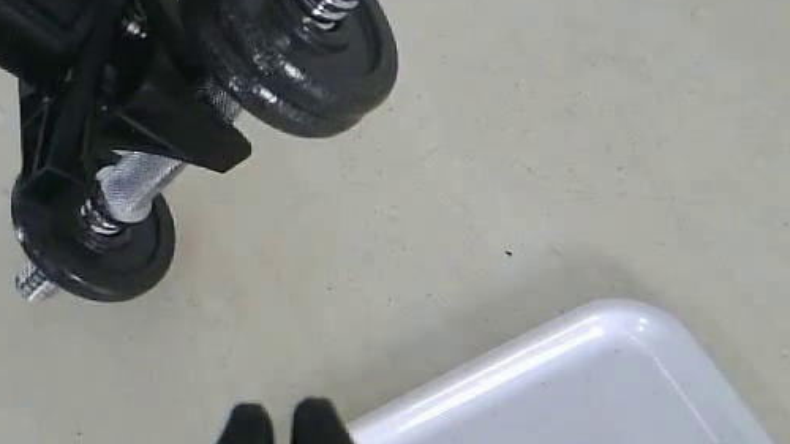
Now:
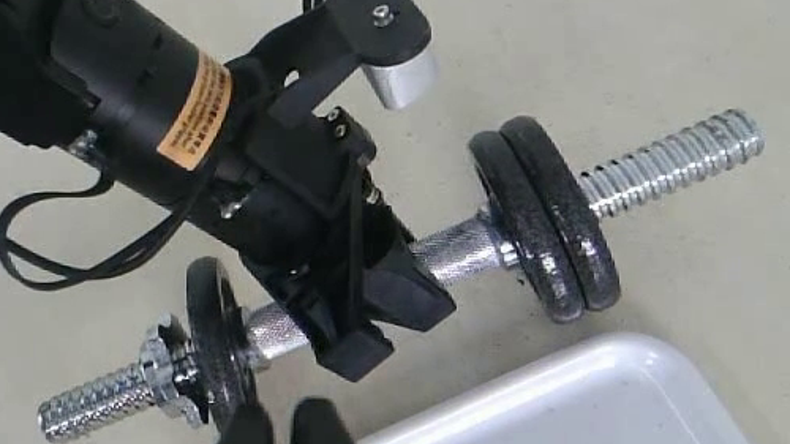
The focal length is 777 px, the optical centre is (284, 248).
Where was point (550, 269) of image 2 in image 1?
moved
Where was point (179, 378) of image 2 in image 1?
moved
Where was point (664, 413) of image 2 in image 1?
[658, 380]
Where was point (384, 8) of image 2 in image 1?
moved
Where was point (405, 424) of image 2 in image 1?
[395, 404]
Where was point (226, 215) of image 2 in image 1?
moved
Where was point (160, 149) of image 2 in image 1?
moved
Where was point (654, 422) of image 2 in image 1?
[648, 390]
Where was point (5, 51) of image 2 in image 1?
moved
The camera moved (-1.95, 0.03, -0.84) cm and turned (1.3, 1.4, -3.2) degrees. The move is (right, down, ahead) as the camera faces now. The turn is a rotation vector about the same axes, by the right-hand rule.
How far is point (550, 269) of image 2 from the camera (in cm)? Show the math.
Match in image 1: it moved, so can't triangulate
Depth ~ 26.9 cm
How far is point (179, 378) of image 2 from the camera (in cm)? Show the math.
Match in image 1: it moved, so can't triangulate
Depth ~ 31.0 cm
